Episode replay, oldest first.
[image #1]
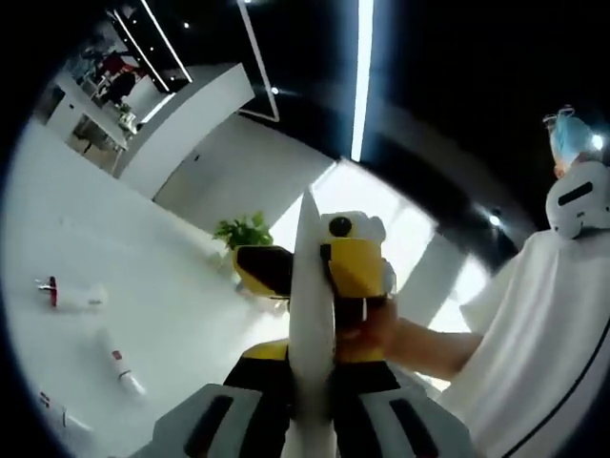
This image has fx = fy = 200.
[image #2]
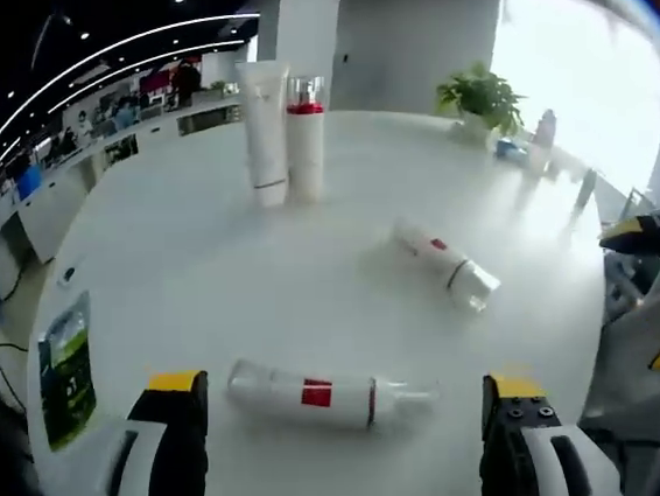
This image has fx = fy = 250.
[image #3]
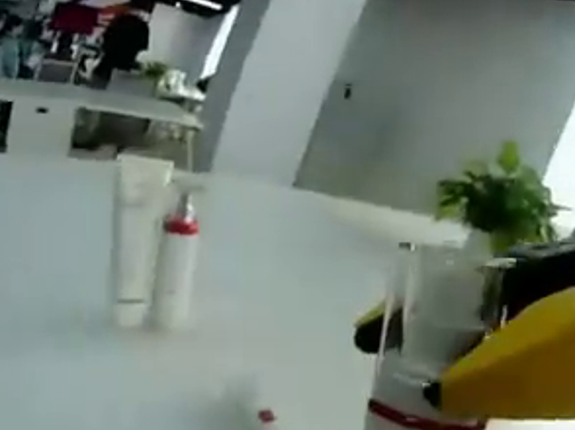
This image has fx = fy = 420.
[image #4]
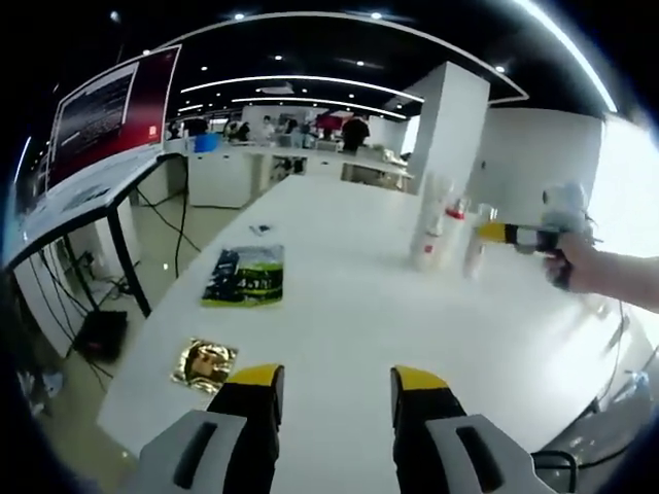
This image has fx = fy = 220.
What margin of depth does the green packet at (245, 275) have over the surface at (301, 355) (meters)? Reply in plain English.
The green packet at (245, 275) is more remote from the camera than the surface at (301, 355) by 0.09 metres.
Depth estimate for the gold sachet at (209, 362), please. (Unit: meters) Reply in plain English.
The distance from the camera to the gold sachet at (209, 362) is 0.18 metres.
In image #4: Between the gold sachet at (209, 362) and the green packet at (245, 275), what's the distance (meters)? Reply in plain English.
The actual distance between the gold sachet at (209, 362) and the green packet at (245, 275) is close to 0.16 metres.
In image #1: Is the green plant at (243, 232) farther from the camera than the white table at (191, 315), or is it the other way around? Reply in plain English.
Depth comparison of the green plant at (243, 232) and the white table at (191, 315): the farther is the green plant.
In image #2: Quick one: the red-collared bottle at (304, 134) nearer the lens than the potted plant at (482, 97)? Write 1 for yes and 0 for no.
1
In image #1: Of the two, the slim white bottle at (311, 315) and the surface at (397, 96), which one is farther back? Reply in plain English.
Of the slim white bottle at (311, 315) and the surface at (397, 96), the one sitting further away is the surface at (397, 96).
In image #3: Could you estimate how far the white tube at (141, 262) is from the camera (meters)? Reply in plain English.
Looking through the camera, the white tube at (141, 262) is about 0.42 metres away.
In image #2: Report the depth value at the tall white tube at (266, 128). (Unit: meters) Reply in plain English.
Relative to the camera, the tall white tube at (266, 128) sits at a depth of 0.24 metres.
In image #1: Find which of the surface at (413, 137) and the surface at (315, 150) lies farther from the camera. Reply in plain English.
Of the surface at (413, 137) and the surface at (315, 150), the more remote from the camera is the surface at (315, 150).
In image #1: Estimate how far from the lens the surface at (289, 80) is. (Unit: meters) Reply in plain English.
Along the camera's viewing axis, the surface at (289, 80) is 2.11 metres out.
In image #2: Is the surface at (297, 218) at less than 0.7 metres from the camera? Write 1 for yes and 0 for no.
1
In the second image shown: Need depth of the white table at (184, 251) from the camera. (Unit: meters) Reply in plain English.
Relative to the camera, the white table at (184, 251) sits at a depth of 0.24 metres.
